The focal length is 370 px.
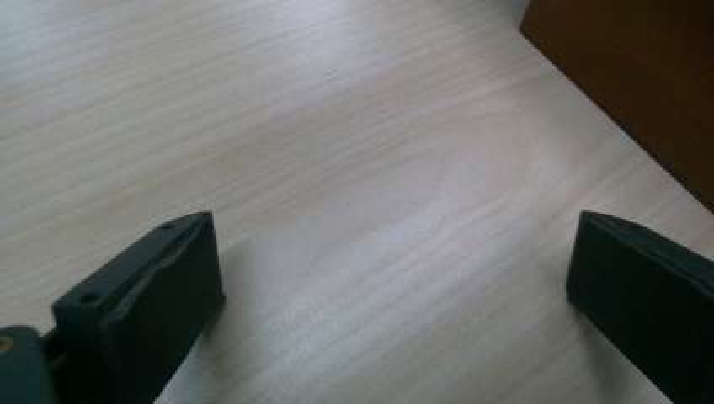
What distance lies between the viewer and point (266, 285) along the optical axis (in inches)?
3.84

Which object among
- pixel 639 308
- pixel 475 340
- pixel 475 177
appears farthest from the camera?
pixel 475 177

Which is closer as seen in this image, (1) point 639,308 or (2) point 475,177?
(1) point 639,308

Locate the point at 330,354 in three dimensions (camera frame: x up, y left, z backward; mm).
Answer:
(-37, 6, -90)

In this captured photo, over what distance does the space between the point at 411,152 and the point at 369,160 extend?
0.014 m

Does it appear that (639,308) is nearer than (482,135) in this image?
Yes

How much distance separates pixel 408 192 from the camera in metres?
0.111

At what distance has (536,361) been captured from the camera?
0.295ft

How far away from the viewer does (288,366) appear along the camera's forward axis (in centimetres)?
8.8

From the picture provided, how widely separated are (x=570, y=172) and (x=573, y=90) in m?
0.036

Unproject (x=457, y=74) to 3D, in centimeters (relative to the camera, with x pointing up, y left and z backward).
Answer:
(4.7, -3.7, -13.4)

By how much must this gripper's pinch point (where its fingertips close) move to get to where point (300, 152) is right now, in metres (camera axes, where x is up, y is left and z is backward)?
(0.024, 0.028, -0.005)

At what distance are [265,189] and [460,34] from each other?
0.098m

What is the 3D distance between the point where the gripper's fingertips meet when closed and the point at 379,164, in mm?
20

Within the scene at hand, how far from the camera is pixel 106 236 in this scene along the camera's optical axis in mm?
104

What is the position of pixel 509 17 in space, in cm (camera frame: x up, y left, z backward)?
(7.6, -6.2, -14.9)

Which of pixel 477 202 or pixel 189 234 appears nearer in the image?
pixel 189 234

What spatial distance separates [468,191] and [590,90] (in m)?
0.062

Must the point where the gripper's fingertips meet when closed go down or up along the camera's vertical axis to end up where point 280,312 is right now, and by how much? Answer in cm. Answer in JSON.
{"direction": "down", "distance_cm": 2.1}

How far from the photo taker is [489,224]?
0.349 ft

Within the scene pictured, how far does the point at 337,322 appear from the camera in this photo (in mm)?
93

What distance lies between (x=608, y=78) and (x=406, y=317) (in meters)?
0.104

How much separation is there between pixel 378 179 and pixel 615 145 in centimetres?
8.0

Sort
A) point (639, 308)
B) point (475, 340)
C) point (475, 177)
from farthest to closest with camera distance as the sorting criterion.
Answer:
point (475, 177)
point (475, 340)
point (639, 308)

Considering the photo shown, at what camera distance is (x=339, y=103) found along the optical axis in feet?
0.418

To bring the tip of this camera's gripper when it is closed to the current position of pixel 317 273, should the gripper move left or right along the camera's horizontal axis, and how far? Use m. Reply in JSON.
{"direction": "left", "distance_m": 0.020}

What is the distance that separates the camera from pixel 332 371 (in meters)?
0.088
